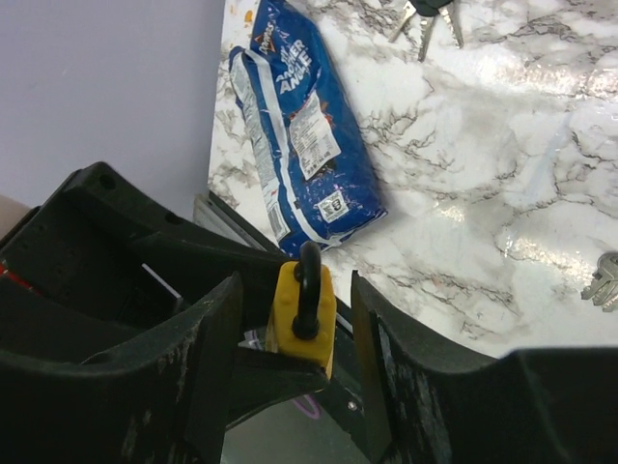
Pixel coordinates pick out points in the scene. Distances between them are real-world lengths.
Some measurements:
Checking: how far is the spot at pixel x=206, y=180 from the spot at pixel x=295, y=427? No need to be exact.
Approximately 47 cm.
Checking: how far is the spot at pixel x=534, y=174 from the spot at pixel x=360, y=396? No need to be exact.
Approximately 31 cm.
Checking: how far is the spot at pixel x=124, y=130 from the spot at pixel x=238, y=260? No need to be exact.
Approximately 52 cm.
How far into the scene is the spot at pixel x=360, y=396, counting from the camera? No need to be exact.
Its depth is about 45 cm.
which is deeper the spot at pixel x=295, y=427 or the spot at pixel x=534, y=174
It would be the spot at pixel x=295, y=427.
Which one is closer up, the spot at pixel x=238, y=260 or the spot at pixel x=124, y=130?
The spot at pixel x=238, y=260.
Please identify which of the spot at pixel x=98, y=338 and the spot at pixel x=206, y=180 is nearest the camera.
Going with the spot at pixel x=98, y=338.
